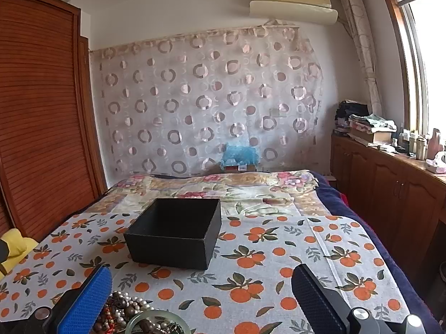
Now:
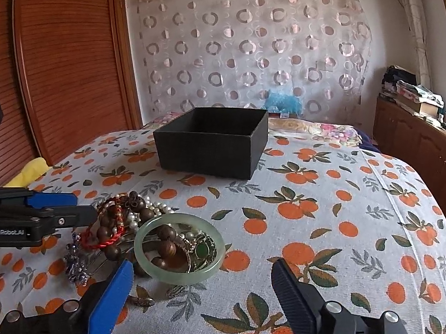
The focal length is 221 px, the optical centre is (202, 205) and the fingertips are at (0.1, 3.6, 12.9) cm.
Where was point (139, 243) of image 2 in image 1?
out of view
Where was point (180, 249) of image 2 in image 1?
out of view
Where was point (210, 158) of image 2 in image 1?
[172, 255]
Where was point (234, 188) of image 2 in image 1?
[195, 278]
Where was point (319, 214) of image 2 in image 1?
[264, 294]
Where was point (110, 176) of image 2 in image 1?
[89, 267]
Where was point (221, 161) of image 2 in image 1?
[182, 258]
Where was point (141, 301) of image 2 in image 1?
out of view
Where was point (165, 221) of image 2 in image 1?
[144, 316]
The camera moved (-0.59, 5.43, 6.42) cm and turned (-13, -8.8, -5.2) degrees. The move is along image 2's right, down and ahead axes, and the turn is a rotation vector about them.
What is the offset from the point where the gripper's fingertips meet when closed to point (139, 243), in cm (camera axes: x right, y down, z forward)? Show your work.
Match in image 1: out of view, so can't triangulate
Depth by eye ~ 16.1 cm
Right of the camera ~ -4.7 cm
Down from the camera ~ 2.9 cm
From the fingertips = (right, down, depth) - fingertips = (-4.7, 2.9, 16.1) - (0.1, 3.6, 12.9) = (-4.8, -0.7, 3.2) cm
Would closing now pinch that exact spot? no
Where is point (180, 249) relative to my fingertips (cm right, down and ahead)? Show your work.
Match in image 1: out of view, so can't triangulate
Depth by eye ~ 17.0 cm
Right of the camera = (x - centre x) * depth / focal length = (180 - 202) * 17.0 / 221 = -1.7 cm
Down from the camera = (y - centre y) * depth / focal length = (249 - 205) * 17.0 / 221 = 3.4 cm
From the fingertips = (right, down, depth) - fingertips = (-1.7, 3.4, 17.0) - (0.1, 3.6, 12.9) = (-1.8, -0.2, 4.1) cm
Would closing now pinch that exact spot? no
